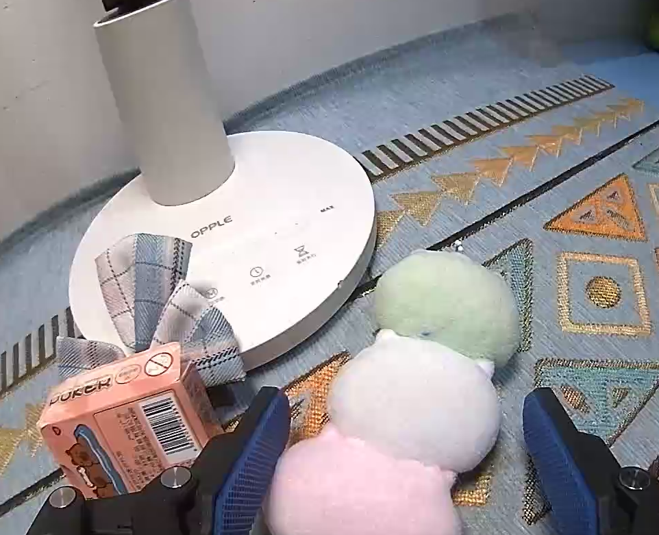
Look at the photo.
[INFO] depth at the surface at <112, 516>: 70 millimetres
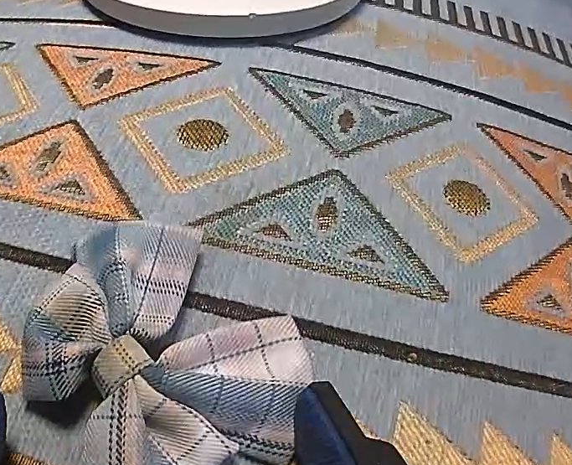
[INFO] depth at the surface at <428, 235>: 172 millimetres
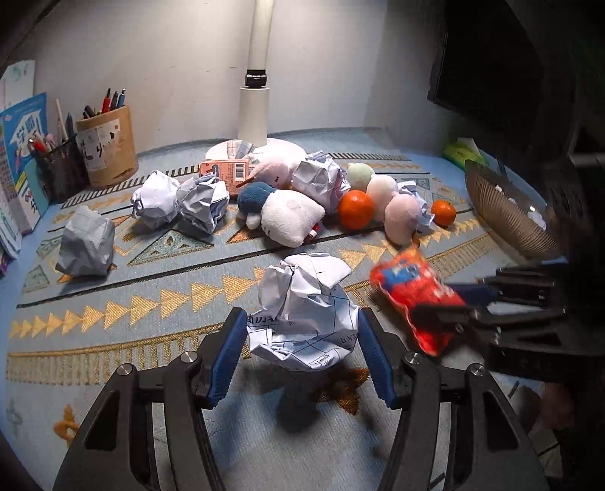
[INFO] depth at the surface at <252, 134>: 334 millimetres
